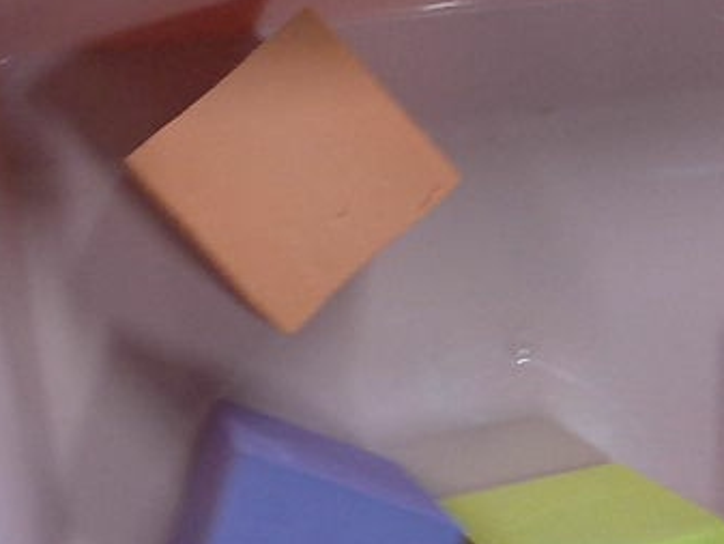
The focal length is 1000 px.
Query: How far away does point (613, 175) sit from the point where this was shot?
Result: Roughly 0.35 m from the viewpoint.
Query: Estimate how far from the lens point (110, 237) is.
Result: It's 0.30 m away.
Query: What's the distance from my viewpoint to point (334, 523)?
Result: That's 0.26 m.
